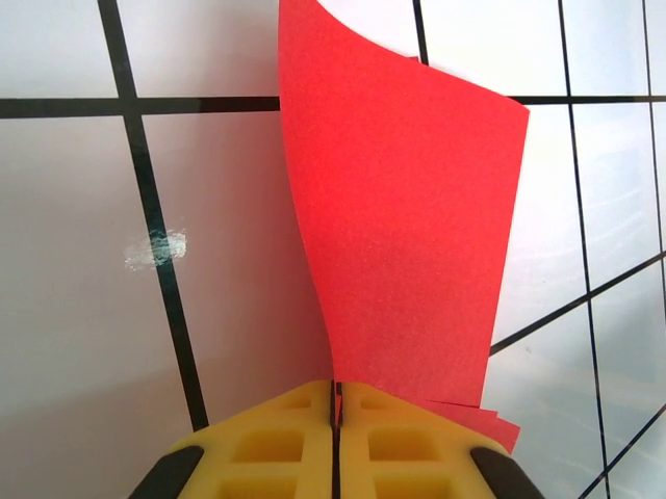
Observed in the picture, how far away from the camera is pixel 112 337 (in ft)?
0.303

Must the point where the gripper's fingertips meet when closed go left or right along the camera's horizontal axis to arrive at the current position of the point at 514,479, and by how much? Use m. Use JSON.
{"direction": "right", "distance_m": 0.024}

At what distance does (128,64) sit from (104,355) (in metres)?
0.066

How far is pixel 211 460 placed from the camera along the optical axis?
61mm

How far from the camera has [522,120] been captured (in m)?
0.177

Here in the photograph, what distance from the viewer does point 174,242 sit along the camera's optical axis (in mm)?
99

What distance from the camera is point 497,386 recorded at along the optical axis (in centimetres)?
17.1

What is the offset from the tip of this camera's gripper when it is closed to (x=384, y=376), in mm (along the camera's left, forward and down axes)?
(-16, 38, 6)

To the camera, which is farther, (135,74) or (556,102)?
(556,102)

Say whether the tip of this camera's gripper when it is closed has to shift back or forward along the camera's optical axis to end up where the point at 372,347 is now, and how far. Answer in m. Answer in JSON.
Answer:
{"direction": "forward", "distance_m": 0.036}

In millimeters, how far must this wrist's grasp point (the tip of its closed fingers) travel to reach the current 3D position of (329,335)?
31

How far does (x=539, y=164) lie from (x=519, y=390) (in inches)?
4.00

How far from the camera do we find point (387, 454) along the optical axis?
0.073 meters

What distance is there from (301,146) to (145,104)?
41 mm

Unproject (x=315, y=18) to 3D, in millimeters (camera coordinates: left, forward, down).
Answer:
(4, 120, -69)

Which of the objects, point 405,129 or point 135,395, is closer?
point 135,395

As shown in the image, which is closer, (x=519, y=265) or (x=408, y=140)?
(x=408, y=140)

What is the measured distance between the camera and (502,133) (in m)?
0.166

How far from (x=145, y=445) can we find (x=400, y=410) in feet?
0.204

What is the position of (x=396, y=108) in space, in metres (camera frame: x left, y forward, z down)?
(-0.022, 0.135, -0.047)

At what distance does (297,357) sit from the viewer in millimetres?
118

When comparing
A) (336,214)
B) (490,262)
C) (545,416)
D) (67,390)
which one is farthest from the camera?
(545,416)

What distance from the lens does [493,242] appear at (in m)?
0.164

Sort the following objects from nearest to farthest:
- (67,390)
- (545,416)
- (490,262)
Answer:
(67,390) → (490,262) → (545,416)

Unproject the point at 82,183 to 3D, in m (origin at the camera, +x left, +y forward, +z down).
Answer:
(0.054, 0.089, -0.015)

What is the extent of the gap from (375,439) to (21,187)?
0.085m

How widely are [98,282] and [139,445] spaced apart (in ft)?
0.130
